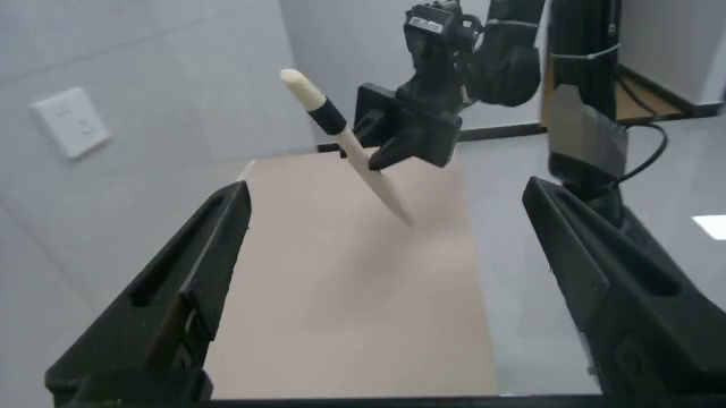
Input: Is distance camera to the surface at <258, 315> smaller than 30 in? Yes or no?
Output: Yes.
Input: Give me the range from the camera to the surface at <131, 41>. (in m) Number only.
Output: 0.671
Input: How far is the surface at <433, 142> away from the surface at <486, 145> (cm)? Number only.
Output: 206.5
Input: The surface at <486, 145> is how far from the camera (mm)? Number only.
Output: 2290
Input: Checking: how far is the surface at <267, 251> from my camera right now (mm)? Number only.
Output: 769
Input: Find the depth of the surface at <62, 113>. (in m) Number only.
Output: 0.537
